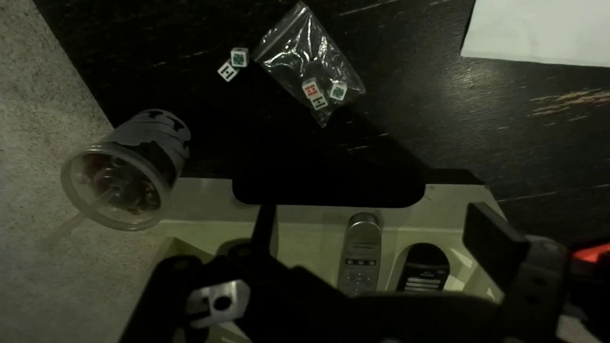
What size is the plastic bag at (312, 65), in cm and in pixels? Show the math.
Real size ≈ 11.4 cm
Endpoints: (274, 26), (348, 102)
Size in pixels = √((348 - 274)² + (102 - 26)²) = 106 px
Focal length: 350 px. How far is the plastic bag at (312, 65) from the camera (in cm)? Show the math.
Distance from the camera = focal length · real size / size in pixels = 350 · 11.4 / 106 = 37.6 cm
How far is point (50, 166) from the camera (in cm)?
112.8
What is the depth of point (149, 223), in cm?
33.6
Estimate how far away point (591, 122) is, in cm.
38.9
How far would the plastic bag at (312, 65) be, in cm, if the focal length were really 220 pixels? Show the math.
Distance from the camera = focal length · real size / size in pixels = 220 · 11.4 / 106 = 23.7 cm
